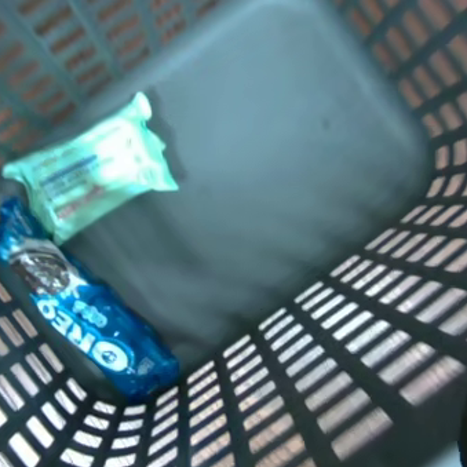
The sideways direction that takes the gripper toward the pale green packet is left.
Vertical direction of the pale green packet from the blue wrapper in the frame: up
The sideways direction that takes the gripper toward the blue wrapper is left.
